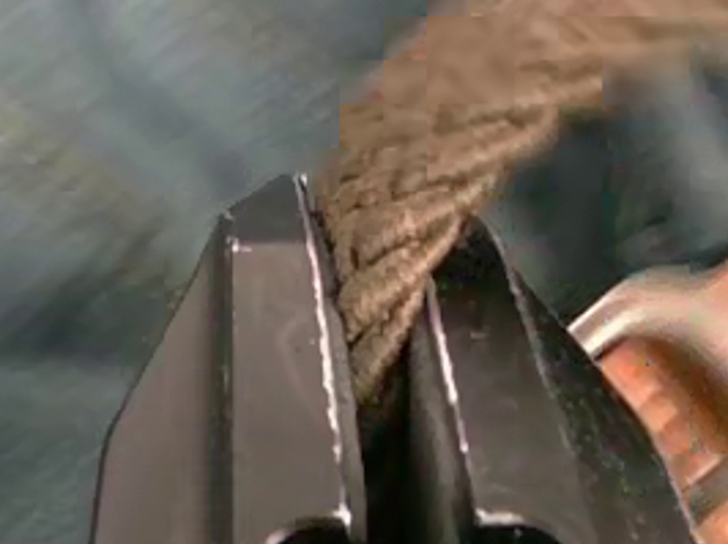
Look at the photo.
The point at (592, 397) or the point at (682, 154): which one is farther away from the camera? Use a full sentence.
From the camera's viewpoint, the farther of the point at (592, 397) and the point at (682, 154) is the point at (682, 154).

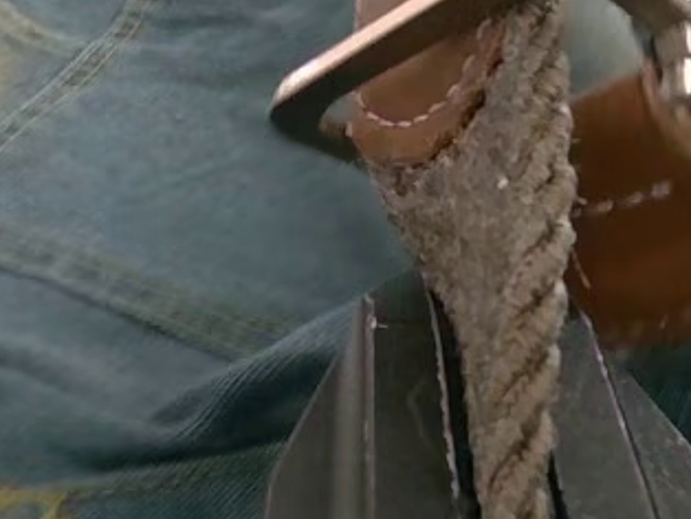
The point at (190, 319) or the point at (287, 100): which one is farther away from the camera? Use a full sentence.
From the camera's viewpoint, the farther of the point at (190, 319) and the point at (287, 100) is the point at (190, 319).

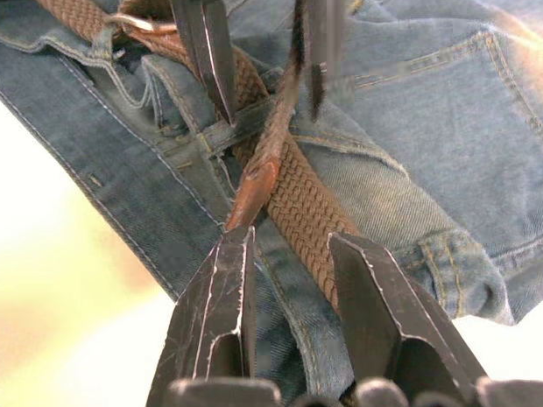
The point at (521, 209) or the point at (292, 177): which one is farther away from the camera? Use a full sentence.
From the camera's viewpoint, the farther of the point at (521, 209) and the point at (292, 177) is the point at (521, 209).

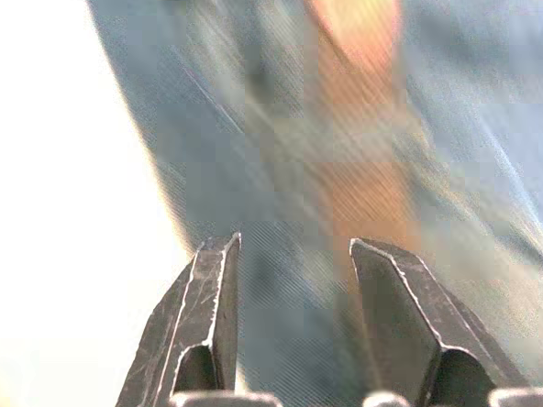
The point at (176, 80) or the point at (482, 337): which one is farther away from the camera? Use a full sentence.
From the camera's viewpoint, the farther of the point at (176, 80) and the point at (482, 337) is the point at (176, 80).

